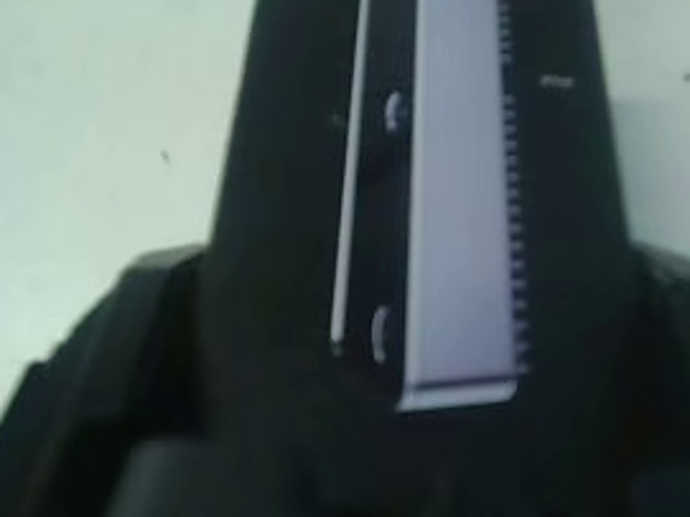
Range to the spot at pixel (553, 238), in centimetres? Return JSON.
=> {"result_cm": 9.7}
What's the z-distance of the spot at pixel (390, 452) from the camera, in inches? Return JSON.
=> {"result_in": 3.2}
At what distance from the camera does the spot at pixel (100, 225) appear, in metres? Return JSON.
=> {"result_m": 0.183}
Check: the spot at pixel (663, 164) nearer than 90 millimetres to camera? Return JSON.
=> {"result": false}
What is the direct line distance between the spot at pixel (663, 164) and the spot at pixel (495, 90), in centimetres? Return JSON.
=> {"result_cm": 7.8}
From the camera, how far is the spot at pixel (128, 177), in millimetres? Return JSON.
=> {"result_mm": 188}
